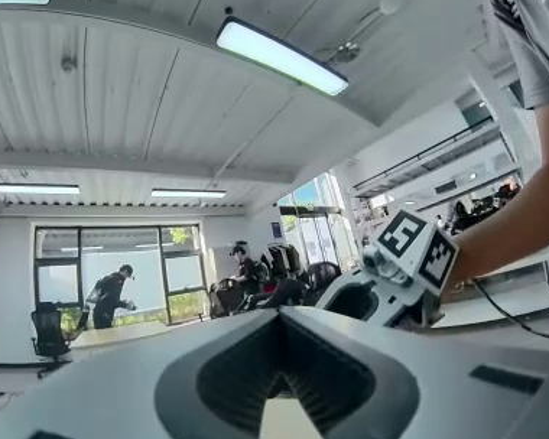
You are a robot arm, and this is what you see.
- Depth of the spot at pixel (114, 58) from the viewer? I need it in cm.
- About 135.7 centimetres from the camera.
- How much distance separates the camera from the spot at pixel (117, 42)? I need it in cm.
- I'd say 122.8 centimetres.
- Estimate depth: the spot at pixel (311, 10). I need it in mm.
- Estimated at 1410 millimetres.
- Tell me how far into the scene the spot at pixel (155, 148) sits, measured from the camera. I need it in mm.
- I'd estimate 2756 millimetres.
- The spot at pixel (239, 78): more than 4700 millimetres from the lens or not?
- no
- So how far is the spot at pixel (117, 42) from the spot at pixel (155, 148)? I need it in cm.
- Close to 163.1 centimetres.
